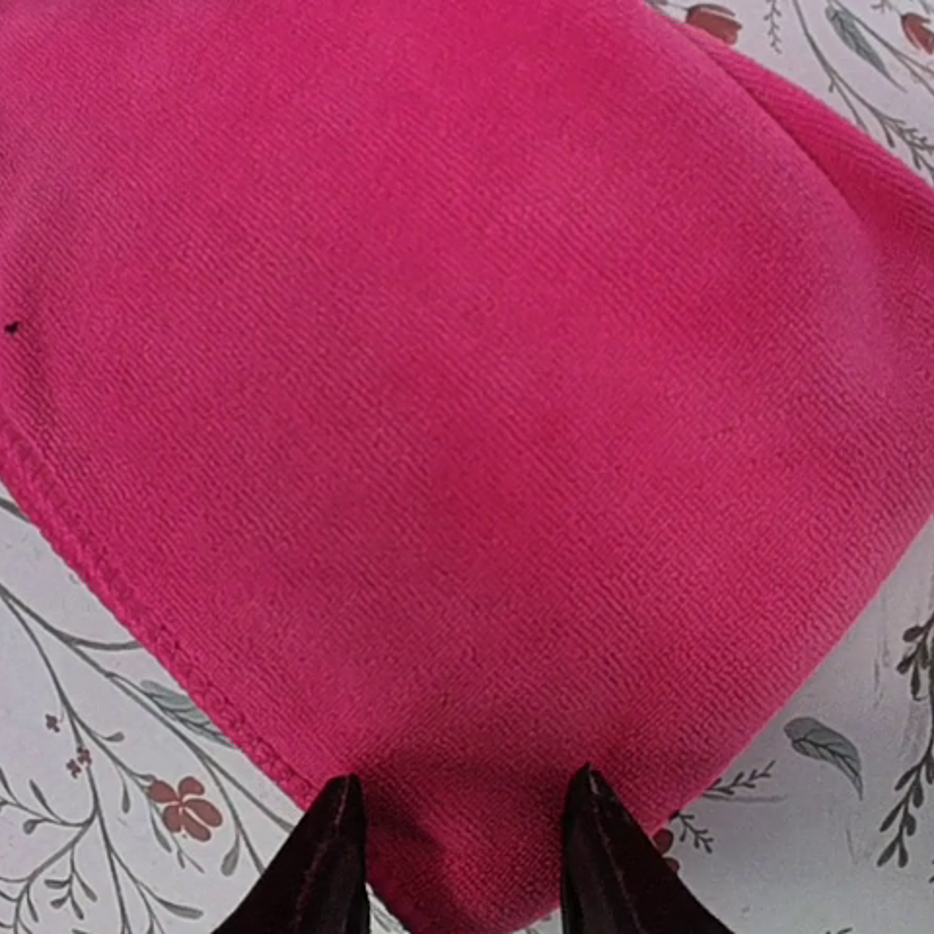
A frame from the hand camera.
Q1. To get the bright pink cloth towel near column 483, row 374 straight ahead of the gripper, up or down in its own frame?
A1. up

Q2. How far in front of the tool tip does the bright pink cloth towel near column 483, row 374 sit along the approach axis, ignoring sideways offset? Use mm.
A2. 33mm

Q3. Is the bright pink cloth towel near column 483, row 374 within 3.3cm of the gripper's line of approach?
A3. no

